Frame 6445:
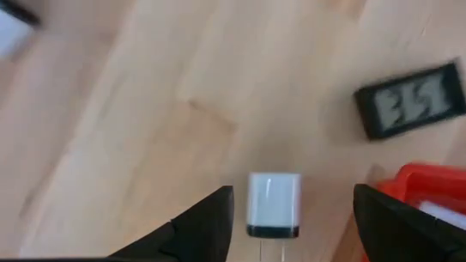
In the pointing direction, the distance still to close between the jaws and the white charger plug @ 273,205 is 34 mm.
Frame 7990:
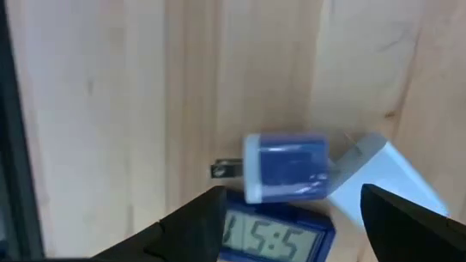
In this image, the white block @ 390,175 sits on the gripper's right.
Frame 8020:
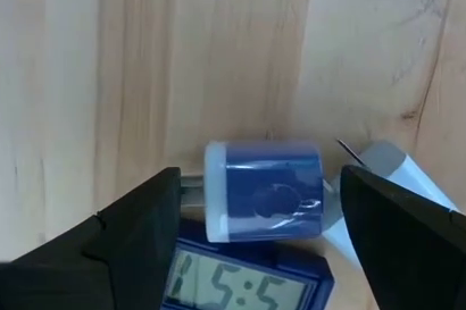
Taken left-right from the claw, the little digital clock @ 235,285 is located 10 mm left.
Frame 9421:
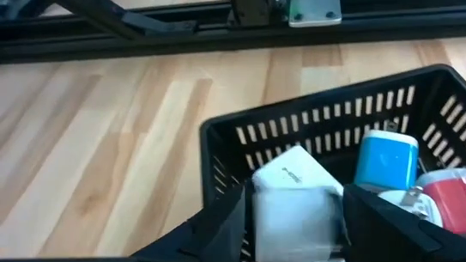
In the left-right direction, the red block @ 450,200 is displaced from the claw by 76 mm right.
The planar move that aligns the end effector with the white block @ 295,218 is 0 mm left and 18 mm down.
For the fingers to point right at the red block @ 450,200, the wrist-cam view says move down.
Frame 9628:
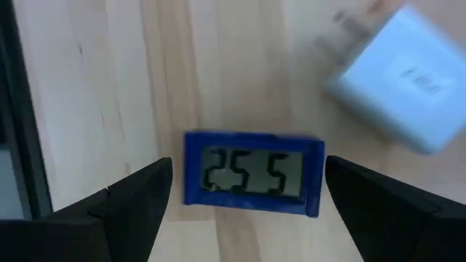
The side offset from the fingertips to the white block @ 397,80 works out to 51 mm right.
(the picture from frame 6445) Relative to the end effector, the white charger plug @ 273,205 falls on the left.
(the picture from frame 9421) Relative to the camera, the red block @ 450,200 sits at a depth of 134 mm.
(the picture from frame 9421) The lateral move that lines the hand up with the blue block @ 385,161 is 51 mm right.
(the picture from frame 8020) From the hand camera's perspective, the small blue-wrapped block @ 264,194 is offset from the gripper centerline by 2 mm down.
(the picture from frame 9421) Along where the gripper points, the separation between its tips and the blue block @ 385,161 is 45 mm.
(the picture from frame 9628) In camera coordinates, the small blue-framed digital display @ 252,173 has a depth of 109 mm.
